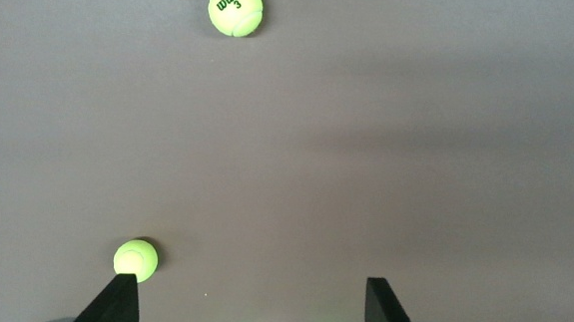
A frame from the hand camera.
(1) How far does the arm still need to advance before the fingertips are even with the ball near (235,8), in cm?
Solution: approximately 33.0 cm
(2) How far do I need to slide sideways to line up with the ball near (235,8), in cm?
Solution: left by 4.1 cm
